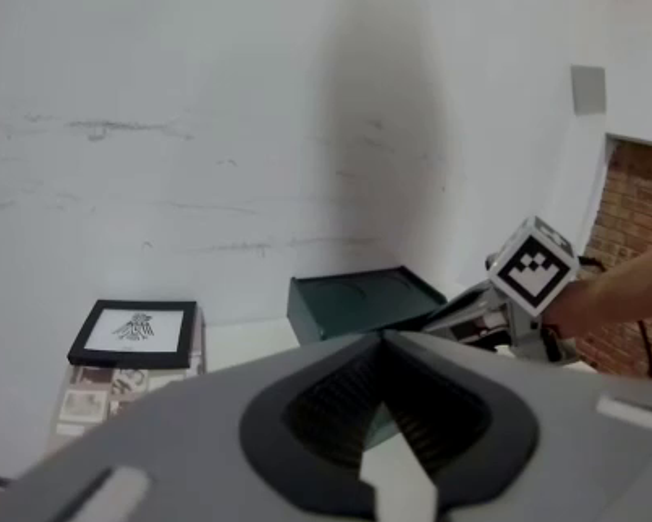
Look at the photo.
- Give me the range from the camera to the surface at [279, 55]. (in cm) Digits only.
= 25.3
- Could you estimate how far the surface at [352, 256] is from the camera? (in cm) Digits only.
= 44.5
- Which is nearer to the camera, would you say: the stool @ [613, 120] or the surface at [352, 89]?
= No stool in this image.
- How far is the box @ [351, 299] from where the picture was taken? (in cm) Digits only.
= 39.5
